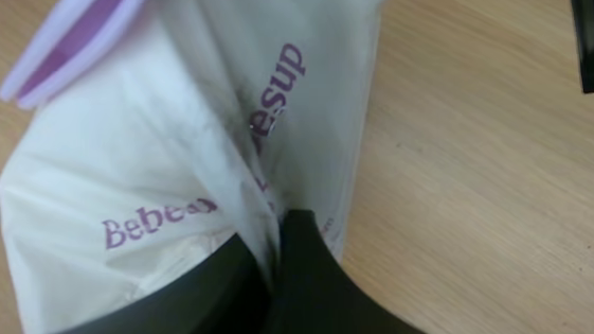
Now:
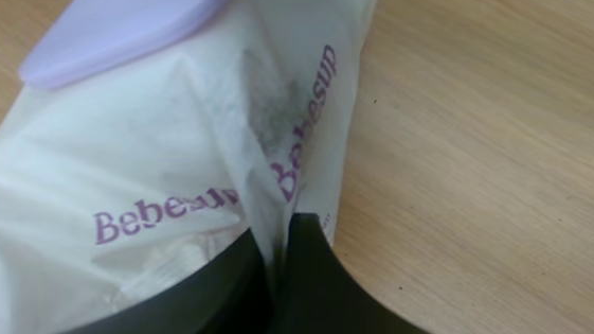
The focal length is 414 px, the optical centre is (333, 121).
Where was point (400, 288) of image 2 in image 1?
hidden
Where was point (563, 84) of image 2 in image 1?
[582, 132]
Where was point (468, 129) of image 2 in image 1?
[489, 176]
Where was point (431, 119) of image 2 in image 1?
[453, 164]
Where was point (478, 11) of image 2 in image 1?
[498, 58]
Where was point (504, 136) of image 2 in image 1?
[524, 183]
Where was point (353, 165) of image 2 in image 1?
[377, 208]
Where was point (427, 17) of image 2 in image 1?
[449, 64]
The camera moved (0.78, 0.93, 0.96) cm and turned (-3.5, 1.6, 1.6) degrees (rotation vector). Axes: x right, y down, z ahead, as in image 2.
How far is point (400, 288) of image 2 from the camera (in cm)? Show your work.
Same point in image 1: hidden, so can't triangulate
Depth by eye ≈ 18.3 cm
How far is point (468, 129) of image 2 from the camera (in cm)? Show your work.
Same point in image 1: (489, 176)
Lens distortion: small
Without the rotation = (489, 176) rotated by (3.5, -1.6, -1.6) degrees = (476, 146)
Parallax in y = 146 − 129 = 17 px
Pixels from centre = 146 − 121 = 25 px
Depth = (focal length × move down − pixels from centre × move ahead) ÷ parallax = (414 × 0.93 − 25 × 0.96) ÷ 17 = (385.02 − 24) ÷ 17 = 361.02 ÷ 17 = 21.2 cm
